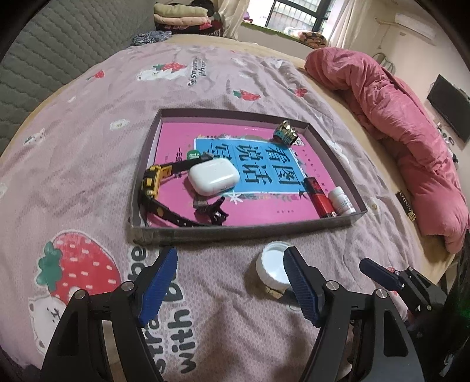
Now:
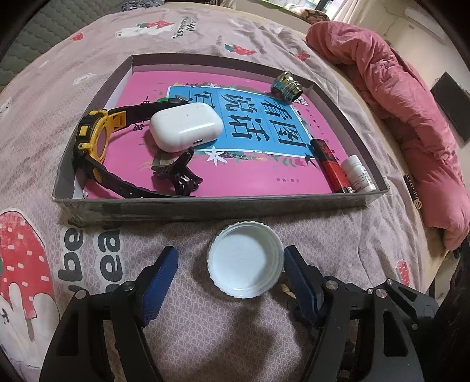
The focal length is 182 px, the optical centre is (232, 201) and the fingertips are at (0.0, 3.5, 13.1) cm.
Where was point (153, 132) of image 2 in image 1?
[191, 182]
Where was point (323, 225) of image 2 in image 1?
[314, 242]
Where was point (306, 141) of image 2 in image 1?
[300, 179]
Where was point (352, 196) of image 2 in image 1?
[335, 219]
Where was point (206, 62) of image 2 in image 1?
[221, 115]
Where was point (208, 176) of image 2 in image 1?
[231, 212]
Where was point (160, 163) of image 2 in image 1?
[198, 203]
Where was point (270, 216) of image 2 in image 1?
[273, 236]
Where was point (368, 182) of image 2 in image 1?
[348, 206]
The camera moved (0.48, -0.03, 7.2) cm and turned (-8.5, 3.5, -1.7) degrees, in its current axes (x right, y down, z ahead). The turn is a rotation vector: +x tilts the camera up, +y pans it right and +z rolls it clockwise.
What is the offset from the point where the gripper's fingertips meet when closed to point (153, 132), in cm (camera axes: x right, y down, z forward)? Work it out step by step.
Match in image 1: (191, 182)
Lens distortion: too large to triangulate
Estimated depth ≈ 12.5 cm
Right of the camera ≈ -6.2 cm
Down from the camera ≈ -5.4 cm
Offset = (right, down, depth) - fingertips = (-6.2, -5.4, 12.5) - (0.0, 3.5, 13.1) = (-6.2, -8.9, -0.6) cm
Between the fingers? no
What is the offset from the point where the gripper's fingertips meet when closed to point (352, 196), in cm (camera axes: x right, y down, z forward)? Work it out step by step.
Match in image 1: (335, 219)
Lens distortion: too large to triangulate
Estimated depth ≈ 13.4 cm
Right of the camera ≈ 10.6 cm
Down from the camera ≈ -0.4 cm
Offset = (right, down, depth) - fingertips = (10.6, -0.4, 13.4) - (0.0, 3.5, 13.1) = (10.6, -3.9, 0.3) cm
Between the fingers? no
